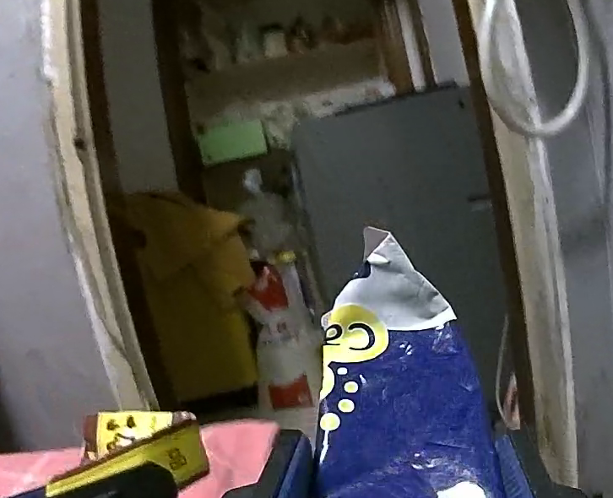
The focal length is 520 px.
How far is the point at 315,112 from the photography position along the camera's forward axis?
1998 millimetres

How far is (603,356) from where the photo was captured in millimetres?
778

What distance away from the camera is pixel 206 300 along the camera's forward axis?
1.726m

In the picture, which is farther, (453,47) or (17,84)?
(453,47)

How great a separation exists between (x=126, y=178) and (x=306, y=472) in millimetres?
2014

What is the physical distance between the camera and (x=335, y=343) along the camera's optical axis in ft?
0.461

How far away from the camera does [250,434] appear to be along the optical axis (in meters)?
0.447

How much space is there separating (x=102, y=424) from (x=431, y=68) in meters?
1.825

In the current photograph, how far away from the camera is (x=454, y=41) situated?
4.766 ft

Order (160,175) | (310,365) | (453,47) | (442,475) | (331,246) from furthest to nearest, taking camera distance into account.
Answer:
1. (160,175)
2. (310,365)
3. (453,47)
4. (331,246)
5. (442,475)

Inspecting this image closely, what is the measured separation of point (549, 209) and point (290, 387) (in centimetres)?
117.3

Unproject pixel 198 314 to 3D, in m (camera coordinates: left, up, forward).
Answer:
(0.368, -0.214, 1.729)

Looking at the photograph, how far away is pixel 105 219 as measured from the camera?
0.843 m

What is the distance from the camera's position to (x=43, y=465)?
468 mm

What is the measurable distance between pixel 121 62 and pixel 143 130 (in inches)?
12.31

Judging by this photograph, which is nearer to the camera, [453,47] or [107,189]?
[107,189]

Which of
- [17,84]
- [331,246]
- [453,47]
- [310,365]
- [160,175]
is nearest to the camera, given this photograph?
[17,84]

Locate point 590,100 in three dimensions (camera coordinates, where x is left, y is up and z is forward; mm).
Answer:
(-439, 251, 714)

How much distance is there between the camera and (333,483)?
0.350 ft

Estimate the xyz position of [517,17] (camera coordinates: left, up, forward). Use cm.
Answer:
(-31.6, 38.0, 72.0)

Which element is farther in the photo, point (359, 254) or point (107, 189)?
point (359, 254)

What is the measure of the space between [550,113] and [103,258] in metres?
0.750

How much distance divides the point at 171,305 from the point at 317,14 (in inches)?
49.78
